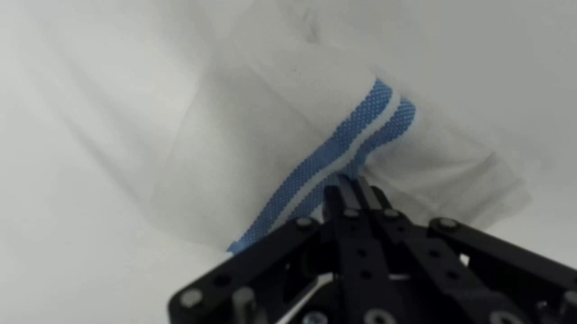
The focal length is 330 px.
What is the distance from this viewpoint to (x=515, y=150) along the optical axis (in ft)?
0.588

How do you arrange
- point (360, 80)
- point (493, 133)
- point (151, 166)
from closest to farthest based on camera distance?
point (360, 80), point (493, 133), point (151, 166)

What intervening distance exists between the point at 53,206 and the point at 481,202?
0.266 m

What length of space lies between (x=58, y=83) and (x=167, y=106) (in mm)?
63

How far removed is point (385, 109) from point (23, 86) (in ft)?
0.661

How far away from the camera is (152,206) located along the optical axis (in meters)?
0.213

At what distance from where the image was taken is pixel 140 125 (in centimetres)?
19.4

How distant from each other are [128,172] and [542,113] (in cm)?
23.7

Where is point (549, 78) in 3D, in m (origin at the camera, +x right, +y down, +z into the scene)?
(0.127, -0.042, 0.162)

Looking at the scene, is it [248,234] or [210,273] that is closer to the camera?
[210,273]

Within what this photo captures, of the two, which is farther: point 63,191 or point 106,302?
point 106,302

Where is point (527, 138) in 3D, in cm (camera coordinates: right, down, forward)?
(12.6, -1.3, 17.6)

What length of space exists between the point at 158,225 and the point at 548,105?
0.235m

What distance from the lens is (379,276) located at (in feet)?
0.291

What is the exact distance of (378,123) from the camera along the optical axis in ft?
0.502

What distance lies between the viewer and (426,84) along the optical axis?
168mm

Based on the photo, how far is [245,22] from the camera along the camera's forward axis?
159 mm

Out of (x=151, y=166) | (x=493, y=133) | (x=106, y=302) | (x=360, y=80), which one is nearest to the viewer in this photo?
(x=360, y=80)

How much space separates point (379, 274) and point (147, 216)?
17.8 centimetres

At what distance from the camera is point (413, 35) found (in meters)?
0.159

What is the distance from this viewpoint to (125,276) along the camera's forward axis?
0.249 metres

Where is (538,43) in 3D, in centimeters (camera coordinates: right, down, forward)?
(11.7, -5.7, 15.6)

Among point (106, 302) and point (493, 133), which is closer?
point (493, 133)
